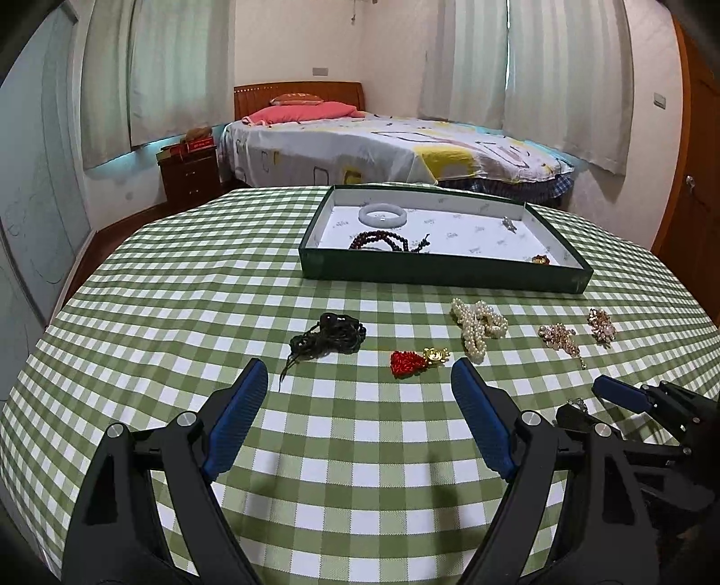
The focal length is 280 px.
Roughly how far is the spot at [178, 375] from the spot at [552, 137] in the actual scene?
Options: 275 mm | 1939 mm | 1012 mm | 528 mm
1939 mm
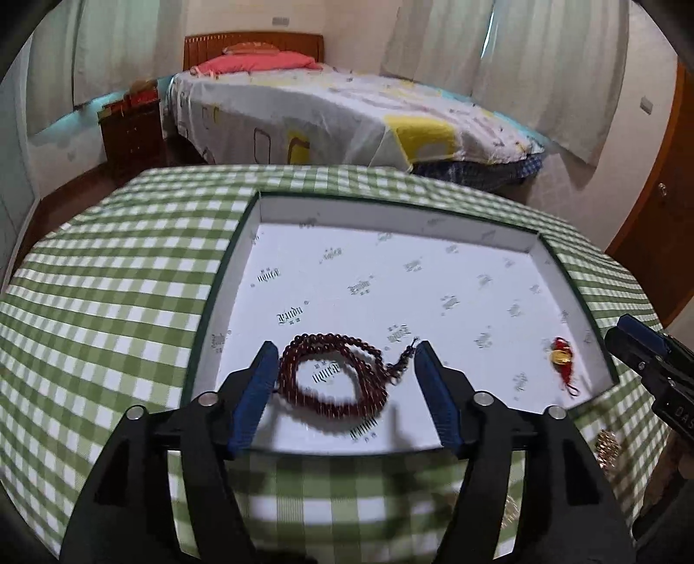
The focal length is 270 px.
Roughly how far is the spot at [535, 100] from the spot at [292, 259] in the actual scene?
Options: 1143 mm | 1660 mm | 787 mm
1660 mm
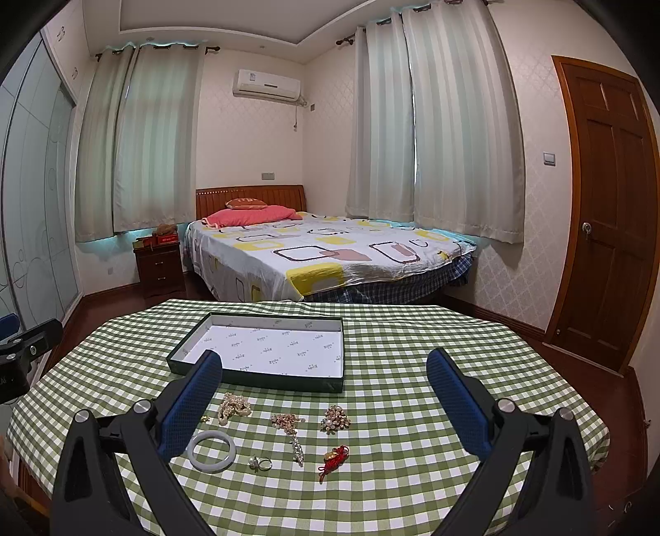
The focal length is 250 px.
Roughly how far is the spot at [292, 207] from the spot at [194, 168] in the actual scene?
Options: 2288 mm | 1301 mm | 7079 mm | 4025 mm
1301 mm
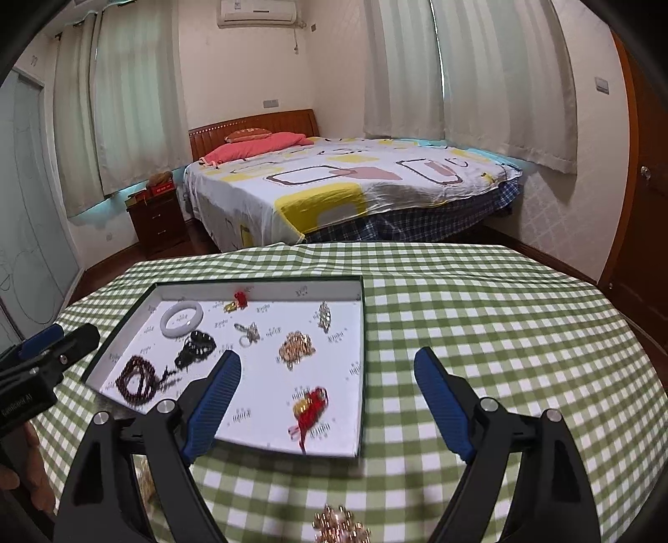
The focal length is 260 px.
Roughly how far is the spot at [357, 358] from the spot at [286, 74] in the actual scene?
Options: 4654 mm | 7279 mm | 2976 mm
2976 mm
